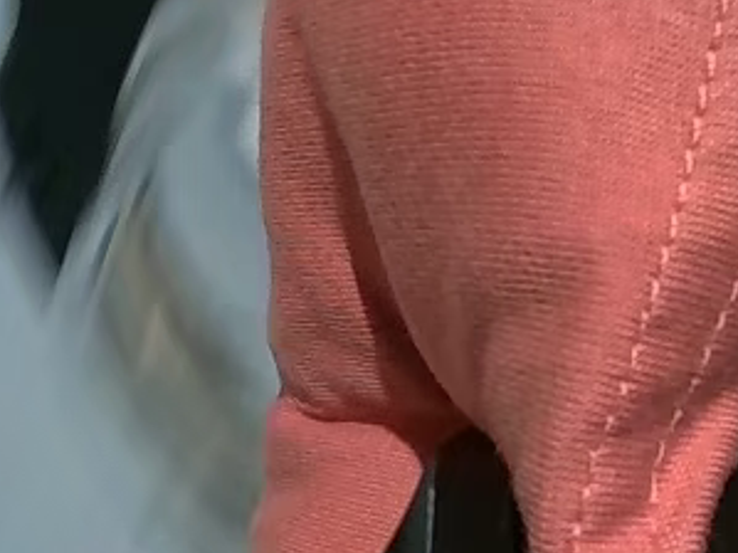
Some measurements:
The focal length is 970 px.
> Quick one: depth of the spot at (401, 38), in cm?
8.5 cm
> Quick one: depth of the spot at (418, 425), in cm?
11.2 cm
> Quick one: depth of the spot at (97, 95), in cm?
36.3 cm
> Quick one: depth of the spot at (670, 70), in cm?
7.4 cm
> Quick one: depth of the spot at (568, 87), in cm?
7.6 cm
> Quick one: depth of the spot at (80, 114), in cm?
37.4 cm
